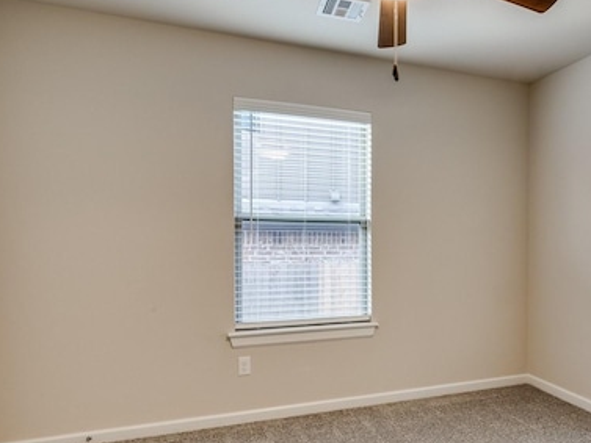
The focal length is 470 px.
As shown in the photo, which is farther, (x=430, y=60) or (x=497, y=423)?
(x=430, y=60)

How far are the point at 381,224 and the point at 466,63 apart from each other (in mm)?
1371

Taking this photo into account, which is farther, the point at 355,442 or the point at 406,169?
the point at 406,169

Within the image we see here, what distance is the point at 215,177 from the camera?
3132 millimetres

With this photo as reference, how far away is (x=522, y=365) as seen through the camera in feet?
12.0

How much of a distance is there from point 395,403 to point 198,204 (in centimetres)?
199

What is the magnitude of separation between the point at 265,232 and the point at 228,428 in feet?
4.24

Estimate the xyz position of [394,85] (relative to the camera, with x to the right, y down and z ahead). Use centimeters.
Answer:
(75, -101, 347)

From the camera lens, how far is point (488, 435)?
2.66m

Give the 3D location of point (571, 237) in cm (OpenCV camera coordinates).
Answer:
(207, 11, 323)

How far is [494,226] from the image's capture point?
363 centimetres

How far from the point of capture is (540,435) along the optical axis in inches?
103

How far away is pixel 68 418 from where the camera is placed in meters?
2.88

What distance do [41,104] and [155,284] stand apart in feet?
3.90

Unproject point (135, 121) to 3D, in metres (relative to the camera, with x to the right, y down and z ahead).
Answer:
(-0.93, -0.59, 3.04)

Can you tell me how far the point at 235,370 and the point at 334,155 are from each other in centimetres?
162

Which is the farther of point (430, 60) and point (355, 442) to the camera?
point (430, 60)

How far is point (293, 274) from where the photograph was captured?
128 inches

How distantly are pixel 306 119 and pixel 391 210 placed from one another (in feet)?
2.91

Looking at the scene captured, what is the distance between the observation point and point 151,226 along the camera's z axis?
303 cm

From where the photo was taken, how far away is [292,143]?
10.8 ft
